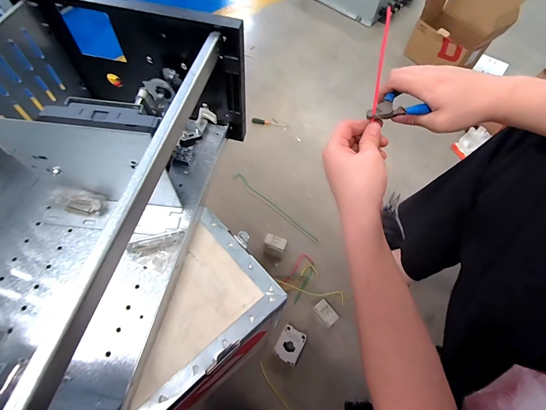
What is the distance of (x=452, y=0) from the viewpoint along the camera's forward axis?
51.14 inches

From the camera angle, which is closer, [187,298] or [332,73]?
[187,298]

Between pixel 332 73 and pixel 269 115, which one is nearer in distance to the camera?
pixel 269 115

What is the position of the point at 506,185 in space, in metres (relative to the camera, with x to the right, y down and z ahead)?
(0.354, -0.029, 0.442)

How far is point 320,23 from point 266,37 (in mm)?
317

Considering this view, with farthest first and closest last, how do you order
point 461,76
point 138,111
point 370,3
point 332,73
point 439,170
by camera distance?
point 370,3 → point 332,73 → point 439,170 → point 461,76 → point 138,111

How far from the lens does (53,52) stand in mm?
423

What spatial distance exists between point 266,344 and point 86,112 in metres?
0.651

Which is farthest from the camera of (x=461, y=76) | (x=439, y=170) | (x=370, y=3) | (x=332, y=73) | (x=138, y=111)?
(x=370, y=3)

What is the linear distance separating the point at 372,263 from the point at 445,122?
0.216 meters

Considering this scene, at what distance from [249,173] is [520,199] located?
29.47 inches

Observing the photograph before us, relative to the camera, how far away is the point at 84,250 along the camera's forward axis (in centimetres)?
37.1

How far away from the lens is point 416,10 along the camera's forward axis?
162.5 centimetres

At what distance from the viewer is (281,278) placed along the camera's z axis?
838 mm

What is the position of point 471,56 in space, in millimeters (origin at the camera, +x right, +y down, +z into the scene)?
(833, -619, 1222)

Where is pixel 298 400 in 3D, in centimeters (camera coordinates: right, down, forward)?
(6.1, 47.8, 71.1)

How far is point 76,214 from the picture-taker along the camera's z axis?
39.5 cm

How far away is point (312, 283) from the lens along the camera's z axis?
0.838 meters

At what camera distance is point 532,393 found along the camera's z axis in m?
0.315

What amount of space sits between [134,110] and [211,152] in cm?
13.9

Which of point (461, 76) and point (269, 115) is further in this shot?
point (269, 115)

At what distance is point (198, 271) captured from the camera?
0.377 m

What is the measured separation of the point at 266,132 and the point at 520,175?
0.829 meters
